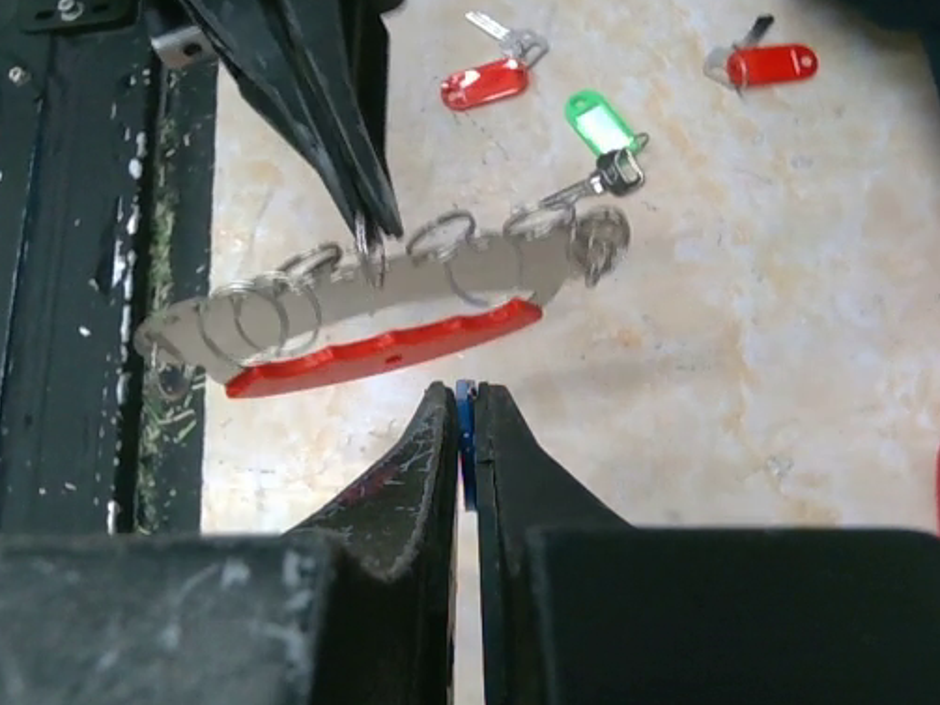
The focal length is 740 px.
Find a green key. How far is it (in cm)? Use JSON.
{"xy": [593, 116], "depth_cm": 38.8}
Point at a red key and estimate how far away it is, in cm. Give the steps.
Position in the image: (498, 79)
Endpoints: (441, 97), (527, 71)
Size in pixels = sqrt((527 - 441)^2 + (97 - 71)^2) = 90 px
Actual size ≈ 4.9 cm
Depth = focal length * actual size / size in pixels = 740 * 4.9 / 90 = 40.3 cm
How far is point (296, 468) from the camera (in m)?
0.343
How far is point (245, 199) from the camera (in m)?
0.392
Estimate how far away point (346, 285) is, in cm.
19.3
